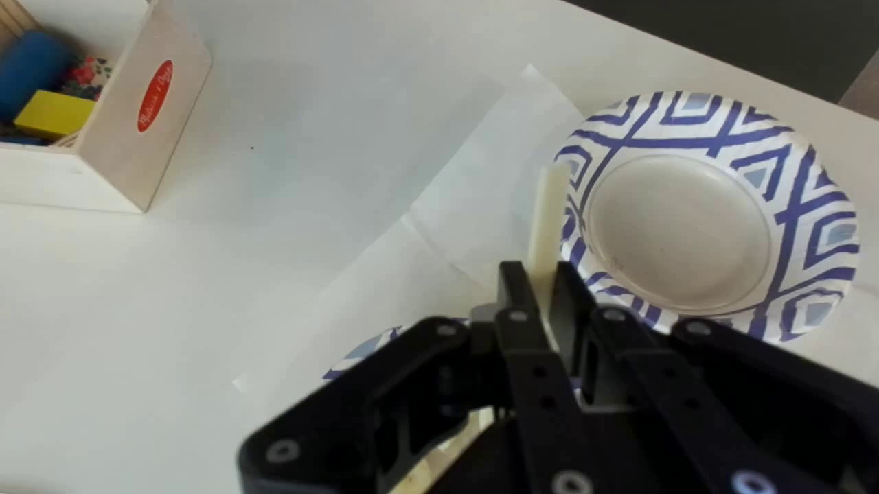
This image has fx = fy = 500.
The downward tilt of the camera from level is 64°.
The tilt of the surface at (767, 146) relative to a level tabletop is 64°.
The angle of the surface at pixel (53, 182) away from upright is 0°.
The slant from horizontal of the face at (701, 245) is 1°.
